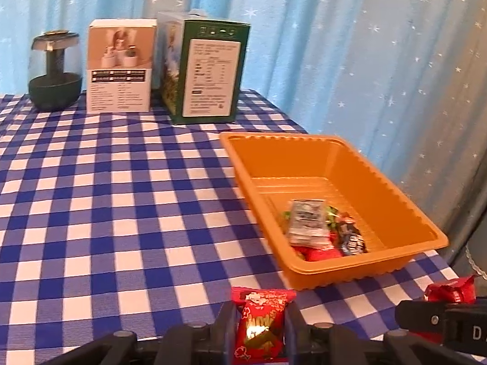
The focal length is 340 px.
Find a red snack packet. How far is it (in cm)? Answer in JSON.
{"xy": [259, 337], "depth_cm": 14.4}
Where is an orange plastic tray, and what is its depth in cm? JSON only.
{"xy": [279, 169], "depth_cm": 51.9}
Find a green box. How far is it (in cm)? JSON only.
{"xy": [201, 54], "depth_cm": 54.3}
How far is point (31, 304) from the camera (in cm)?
26.1
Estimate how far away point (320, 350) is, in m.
0.096
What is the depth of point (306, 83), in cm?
94.9
